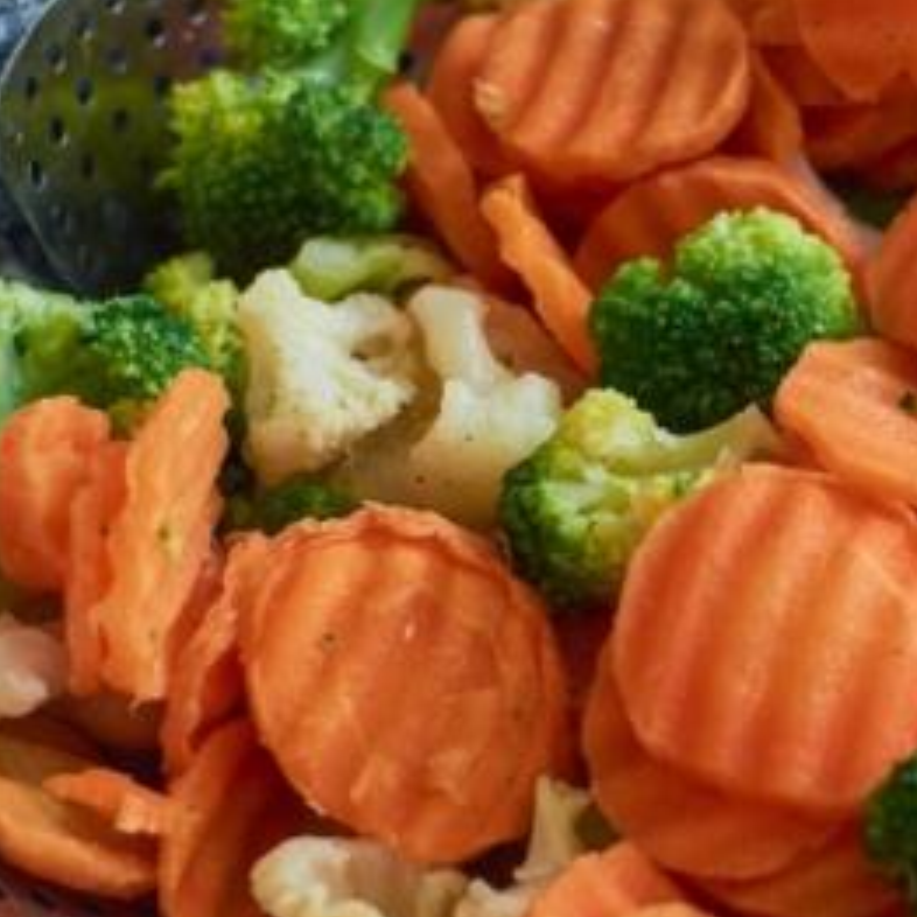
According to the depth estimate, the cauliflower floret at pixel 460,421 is 44 cm from the camera.
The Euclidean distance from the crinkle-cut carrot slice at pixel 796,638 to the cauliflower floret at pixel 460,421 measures 5 cm.
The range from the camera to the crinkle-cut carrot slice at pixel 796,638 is 41 cm.
